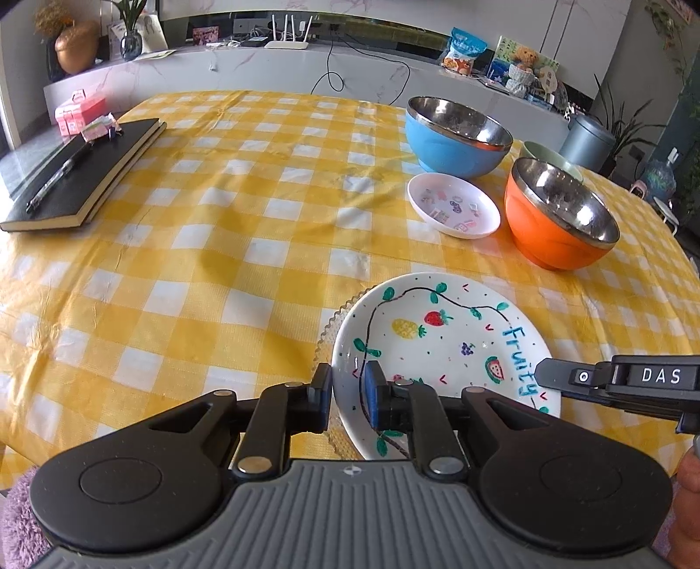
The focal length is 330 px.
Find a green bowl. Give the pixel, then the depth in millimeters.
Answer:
(548, 156), 384 millimeters

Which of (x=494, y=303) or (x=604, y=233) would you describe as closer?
(x=494, y=303)

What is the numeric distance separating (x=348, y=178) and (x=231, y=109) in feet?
0.825

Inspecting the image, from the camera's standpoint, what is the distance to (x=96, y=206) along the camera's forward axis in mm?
238

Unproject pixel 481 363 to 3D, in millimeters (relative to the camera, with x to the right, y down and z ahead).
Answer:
(81, 45, 188)

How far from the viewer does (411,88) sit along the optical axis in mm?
1296

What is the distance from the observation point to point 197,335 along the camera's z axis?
0.189m

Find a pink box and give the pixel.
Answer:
[78,111]

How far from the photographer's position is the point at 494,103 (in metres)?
1.301

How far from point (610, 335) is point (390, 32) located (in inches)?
68.27

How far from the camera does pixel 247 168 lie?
1.017 feet

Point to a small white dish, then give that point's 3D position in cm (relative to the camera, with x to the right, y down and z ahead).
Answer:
(453,210), at (10.2, -8.2, 30.9)

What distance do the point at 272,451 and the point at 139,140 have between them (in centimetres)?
39.0

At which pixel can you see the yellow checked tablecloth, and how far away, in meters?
[218,262], 0.225 meters

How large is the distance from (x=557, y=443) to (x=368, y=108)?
1.725 ft

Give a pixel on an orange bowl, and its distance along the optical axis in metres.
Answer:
(559, 218), 0.221 metres

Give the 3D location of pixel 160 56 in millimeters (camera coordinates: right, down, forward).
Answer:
(-957, -1181, 1103)

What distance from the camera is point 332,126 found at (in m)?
0.402

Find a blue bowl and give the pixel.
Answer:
(455, 140)

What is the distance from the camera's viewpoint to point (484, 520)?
4.3 centimetres

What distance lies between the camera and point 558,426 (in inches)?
2.60

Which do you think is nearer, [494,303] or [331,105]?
[494,303]

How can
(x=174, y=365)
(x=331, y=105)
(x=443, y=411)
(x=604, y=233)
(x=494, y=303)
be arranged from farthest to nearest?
(x=331, y=105), (x=604, y=233), (x=494, y=303), (x=174, y=365), (x=443, y=411)
